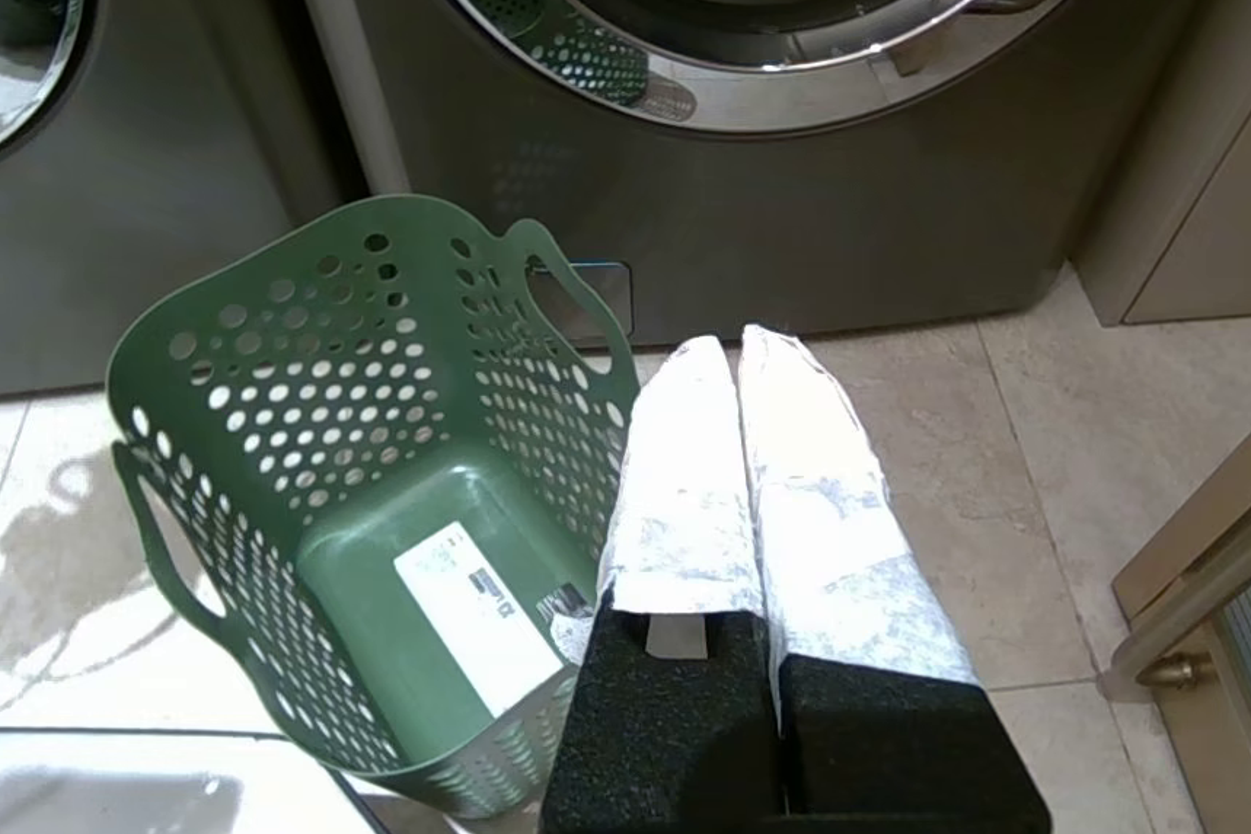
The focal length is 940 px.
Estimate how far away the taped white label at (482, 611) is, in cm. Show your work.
Physical size ≈ 6.9 cm
Endpoints: (442, 640), (510, 593)
Size in the image = √((510 − 442)² + (640 − 593)²) = 83 px
Depth = focal length × physical size / size in the image = 940 × 6.9 / 83 = 78.1 cm
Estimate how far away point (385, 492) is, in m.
0.85
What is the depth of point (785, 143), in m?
0.75
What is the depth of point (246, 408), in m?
0.70
